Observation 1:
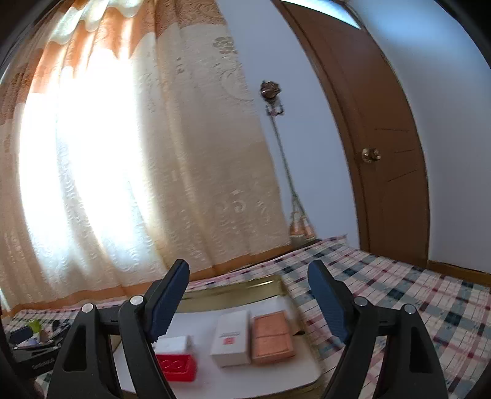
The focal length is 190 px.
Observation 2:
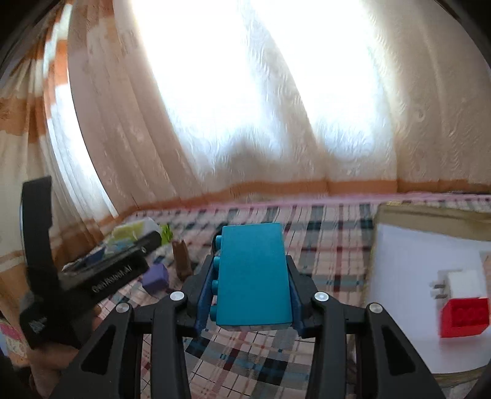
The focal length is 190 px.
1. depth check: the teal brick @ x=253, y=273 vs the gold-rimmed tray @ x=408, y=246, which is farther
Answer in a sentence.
For the teal brick @ x=253, y=273 versus the gold-rimmed tray @ x=408, y=246, the deeper object is the gold-rimmed tray.
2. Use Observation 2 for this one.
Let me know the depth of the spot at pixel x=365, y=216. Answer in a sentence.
The estimated depth of the spot at pixel x=365, y=216 from the camera is 257 millimetres.
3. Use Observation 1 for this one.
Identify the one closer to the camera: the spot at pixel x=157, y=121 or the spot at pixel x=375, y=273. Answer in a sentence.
Of the spot at pixel x=375, y=273 and the spot at pixel x=157, y=121, the one nearer the lens is the spot at pixel x=375, y=273.
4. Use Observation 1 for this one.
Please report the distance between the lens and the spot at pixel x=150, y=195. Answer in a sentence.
The distance between the lens and the spot at pixel x=150, y=195 is 384 millimetres.
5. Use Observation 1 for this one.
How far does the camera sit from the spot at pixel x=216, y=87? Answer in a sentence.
From where the picture was taken, the spot at pixel x=216, y=87 is about 370 millimetres away.
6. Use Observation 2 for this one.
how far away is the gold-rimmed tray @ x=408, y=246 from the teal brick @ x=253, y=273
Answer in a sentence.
The Euclidean distance from the teal brick @ x=253, y=273 to the gold-rimmed tray @ x=408, y=246 measures 207 millimetres.
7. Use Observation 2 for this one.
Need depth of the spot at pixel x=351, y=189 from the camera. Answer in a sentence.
The spot at pixel x=351, y=189 is at a depth of 314 millimetres.
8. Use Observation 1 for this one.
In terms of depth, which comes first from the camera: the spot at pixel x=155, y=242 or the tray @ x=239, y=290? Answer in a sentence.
When the spot at pixel x=155, y=242 and the tray @ x=239, y=290 are compared by distance to the camera, the closer is the tray @ x=239, y=290.
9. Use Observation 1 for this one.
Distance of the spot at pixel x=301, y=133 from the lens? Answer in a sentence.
Seen from the camera, the spot at pixel x=301, y=133 lies at a depth of 537 millimetres.
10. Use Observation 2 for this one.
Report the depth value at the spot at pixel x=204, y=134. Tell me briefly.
The spot at pixel x=204, y=134 sits 358 millimetres from the camera.
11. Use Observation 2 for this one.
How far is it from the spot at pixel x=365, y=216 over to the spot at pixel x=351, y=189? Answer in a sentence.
The distance of the spot at pixel x=365, y=216 from the spot at pixel x=351, y=189 is about 75 millimetres.
